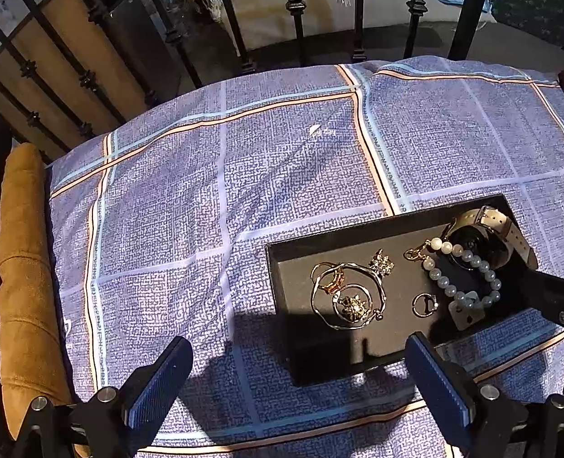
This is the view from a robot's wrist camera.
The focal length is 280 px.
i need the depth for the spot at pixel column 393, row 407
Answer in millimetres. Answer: 161 mm
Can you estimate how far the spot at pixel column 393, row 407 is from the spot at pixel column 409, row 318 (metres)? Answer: 0.070 m
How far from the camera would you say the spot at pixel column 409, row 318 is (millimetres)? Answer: 188 mm
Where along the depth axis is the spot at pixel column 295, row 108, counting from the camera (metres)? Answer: 0.279 m
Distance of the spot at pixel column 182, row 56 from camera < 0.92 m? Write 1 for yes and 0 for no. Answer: 1
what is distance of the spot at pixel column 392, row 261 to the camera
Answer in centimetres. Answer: 20.7 cm
